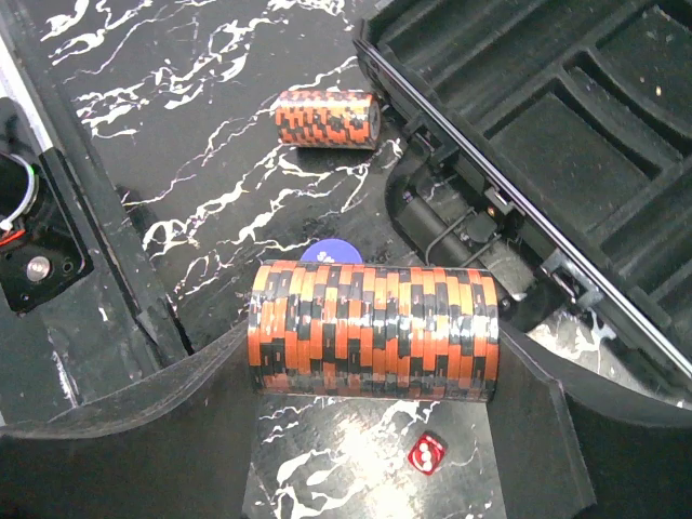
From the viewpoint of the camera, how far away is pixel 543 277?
257 millimetres

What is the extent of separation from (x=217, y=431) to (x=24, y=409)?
1.130ft

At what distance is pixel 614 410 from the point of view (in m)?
0.067

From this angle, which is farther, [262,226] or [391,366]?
[262,226]

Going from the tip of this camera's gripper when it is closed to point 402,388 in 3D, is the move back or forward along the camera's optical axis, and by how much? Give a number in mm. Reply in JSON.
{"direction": "back", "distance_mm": 25}

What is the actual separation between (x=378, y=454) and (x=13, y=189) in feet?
1.116

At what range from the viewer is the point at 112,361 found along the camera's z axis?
358 mm

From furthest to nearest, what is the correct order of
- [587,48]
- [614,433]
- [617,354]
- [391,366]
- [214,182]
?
[214,182]
[587,48]
[617,354]
[391,366]
[614,433]

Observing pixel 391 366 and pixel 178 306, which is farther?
pixel 178 306

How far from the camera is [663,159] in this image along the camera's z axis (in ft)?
0.908

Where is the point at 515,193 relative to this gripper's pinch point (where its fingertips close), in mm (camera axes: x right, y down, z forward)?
(93, -57, 113)

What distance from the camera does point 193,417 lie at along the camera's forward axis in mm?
85

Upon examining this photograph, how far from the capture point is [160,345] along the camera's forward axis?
35.6 cm

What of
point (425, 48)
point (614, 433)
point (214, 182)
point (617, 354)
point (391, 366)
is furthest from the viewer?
point (214, 182)

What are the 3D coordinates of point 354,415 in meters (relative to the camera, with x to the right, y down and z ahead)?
(0.006, 0.102, 0.304)

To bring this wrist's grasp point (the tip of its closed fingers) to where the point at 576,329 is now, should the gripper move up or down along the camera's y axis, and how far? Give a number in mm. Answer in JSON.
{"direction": "down", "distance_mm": 25}

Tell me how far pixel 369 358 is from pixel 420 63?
272 mm

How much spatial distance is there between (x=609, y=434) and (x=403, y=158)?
0.860 feet

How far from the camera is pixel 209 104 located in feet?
1.300

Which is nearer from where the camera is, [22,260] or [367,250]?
[367,250]

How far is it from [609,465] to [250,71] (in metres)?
0.398

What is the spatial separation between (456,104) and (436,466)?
23.6 centimetres

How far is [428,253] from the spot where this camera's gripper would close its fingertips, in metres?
0.158

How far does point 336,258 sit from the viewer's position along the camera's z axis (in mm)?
333

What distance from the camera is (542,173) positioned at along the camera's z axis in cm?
30.6

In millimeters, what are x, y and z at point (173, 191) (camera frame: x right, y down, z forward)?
(-135, -53, 382)

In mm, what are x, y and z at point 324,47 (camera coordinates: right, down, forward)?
(-17, -173, 385)
